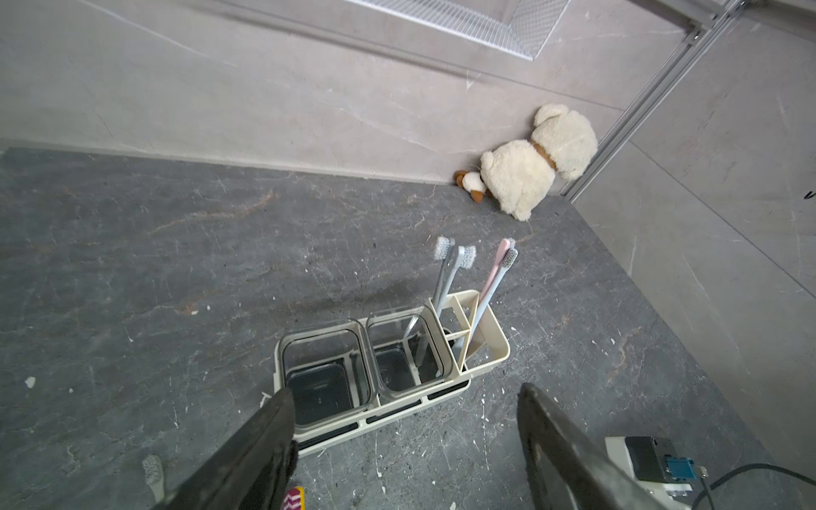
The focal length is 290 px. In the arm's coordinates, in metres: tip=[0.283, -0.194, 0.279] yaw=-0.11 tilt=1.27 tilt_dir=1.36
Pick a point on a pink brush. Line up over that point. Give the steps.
Pink brush: pixel (508, 243)
Spot straight below the gripper: (326, 499)
Error right in the image ≈ 0.138 m
Error up in the image ≈ 0.186 m
Image right, in the arm's axes = (cos(yaw), sin(yaw)) = (cos(-0.11), sin(-0.11)) = (0.994, -0.110)
Image up, in the arm's axes = (-sin(yaw), cos(yaw)) = (0.110, 0.994)
Move = error right * image right + error up * image up = 0.138 * (0.994, -0.110) + 0.186 * (0.110, 0.994) = (0.158, 0.170) m
Target = tip + move = (0.283, -0.194) + (0.158, 0.170) = (0.441, -0.024) m
Length of the move = sqrt(0.158^2 + 0.170^2) = 0.232 m
Lined up already (within 0.02 m)? 0.232 >= 0.02, so no
